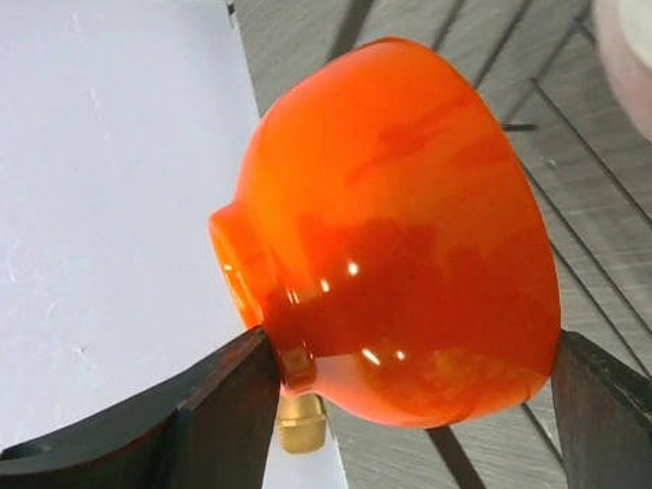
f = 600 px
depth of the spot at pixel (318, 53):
42.4 centimetres.
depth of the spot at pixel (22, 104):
50.2 centimetres.
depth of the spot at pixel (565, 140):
26.6 centimetres.
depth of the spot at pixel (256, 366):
12.8 centimetres.
